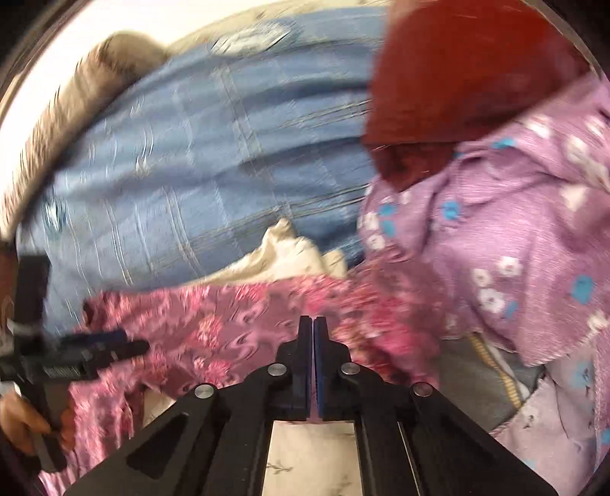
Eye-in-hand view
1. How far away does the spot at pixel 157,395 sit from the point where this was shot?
~0.183 meters.
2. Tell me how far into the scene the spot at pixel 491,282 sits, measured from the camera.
~0.131 meters.
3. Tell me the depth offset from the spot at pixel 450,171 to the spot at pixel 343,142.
~0.111 meters.
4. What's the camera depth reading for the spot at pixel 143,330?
~0.255 meters.
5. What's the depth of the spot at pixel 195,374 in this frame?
~0.188 meters.
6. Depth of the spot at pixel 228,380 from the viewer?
~0.171 meters.
